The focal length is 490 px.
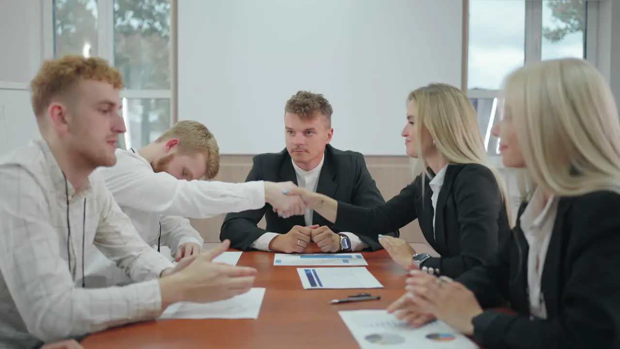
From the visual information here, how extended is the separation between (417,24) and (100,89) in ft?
10.8

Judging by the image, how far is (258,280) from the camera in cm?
164

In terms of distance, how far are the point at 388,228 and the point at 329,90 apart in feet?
6.59

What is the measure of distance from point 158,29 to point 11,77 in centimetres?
135

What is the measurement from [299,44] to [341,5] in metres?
0.48

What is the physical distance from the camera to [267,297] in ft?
4.62

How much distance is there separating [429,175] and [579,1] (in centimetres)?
358

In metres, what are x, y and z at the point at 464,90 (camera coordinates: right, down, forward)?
(1.30, -0.71, 4.13)

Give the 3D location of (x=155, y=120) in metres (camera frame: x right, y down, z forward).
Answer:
(-1.44, -0.50, 4.57)

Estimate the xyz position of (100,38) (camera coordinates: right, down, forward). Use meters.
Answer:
(-1.94, -1.26, 4.54)

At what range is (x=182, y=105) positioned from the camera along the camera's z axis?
4.08m

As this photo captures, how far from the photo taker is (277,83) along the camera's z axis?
4094 mm

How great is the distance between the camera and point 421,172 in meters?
2.16

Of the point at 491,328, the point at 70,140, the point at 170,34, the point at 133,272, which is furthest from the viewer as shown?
the point at 170,34

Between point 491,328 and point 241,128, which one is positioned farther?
point 241,128

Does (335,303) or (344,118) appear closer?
(335,303)

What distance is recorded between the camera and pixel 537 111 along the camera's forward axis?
106cm

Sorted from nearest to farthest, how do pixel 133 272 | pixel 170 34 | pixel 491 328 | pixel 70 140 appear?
pixel 491 328 < pixel 70 140 < pixel 133 272 < pixel 170 34

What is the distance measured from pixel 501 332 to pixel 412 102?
1.25 meters

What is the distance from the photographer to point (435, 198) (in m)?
2.00

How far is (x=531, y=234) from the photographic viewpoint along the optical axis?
3.85 feet

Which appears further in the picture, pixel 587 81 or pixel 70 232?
pixel 70 232

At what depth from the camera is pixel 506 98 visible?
3.76 feet
